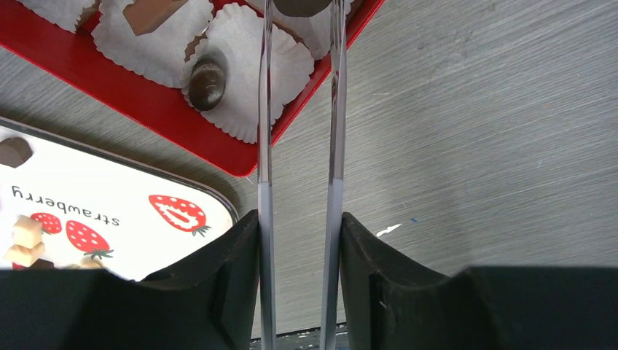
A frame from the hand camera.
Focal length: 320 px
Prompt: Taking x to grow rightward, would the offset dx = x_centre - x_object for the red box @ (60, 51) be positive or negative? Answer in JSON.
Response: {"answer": "positive"}

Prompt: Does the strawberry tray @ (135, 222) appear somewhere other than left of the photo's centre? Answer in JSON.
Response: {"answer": "no"}

